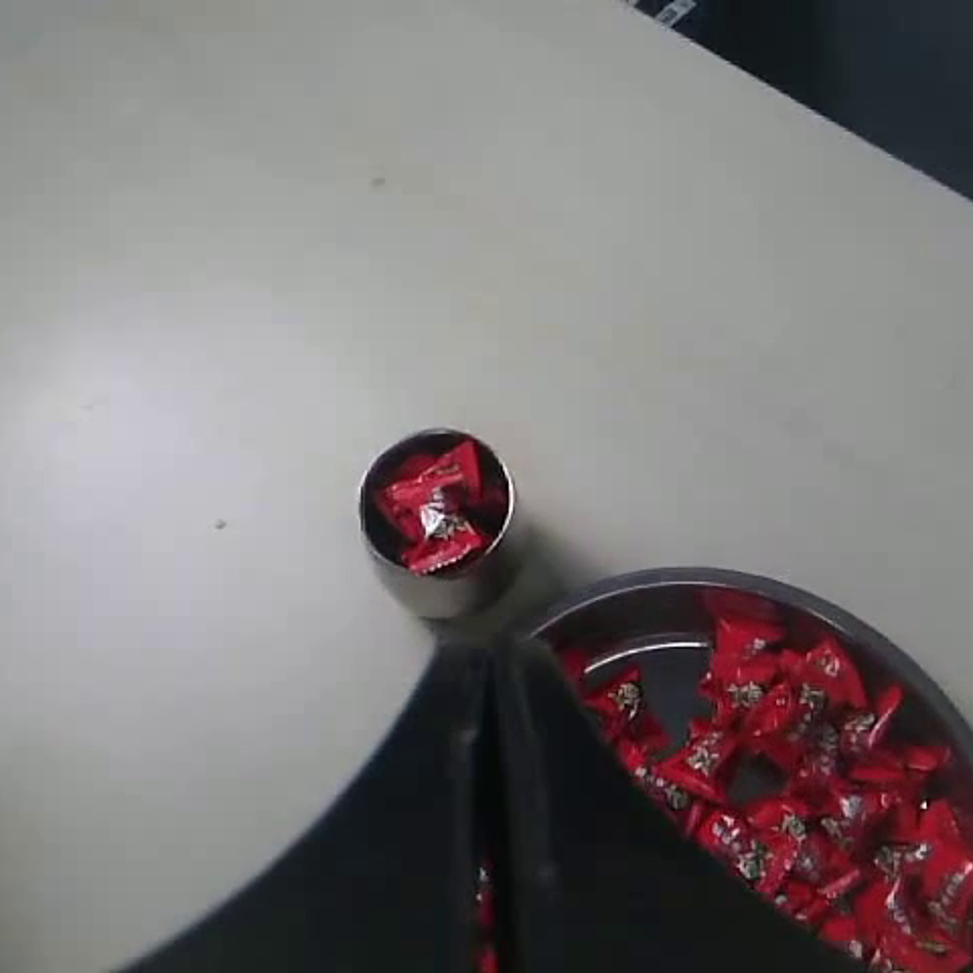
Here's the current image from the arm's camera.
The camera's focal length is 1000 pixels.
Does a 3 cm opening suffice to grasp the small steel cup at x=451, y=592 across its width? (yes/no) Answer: No.
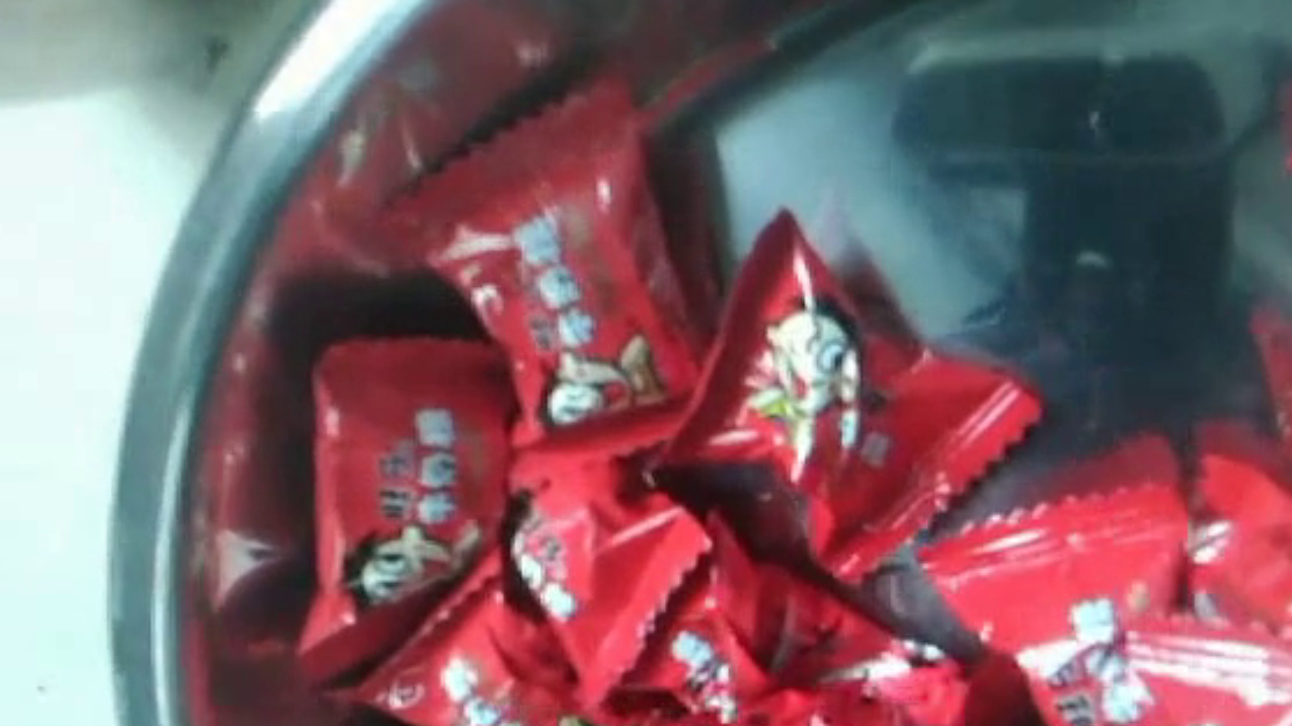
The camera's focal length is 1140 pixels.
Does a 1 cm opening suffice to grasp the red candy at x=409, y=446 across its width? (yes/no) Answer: No.
